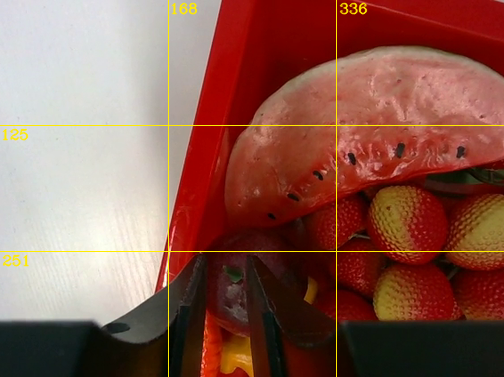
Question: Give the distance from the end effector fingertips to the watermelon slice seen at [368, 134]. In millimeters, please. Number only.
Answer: 89

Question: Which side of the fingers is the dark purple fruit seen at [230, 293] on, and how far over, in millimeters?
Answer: right by 2

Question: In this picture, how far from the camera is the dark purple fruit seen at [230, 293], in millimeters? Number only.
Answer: 159

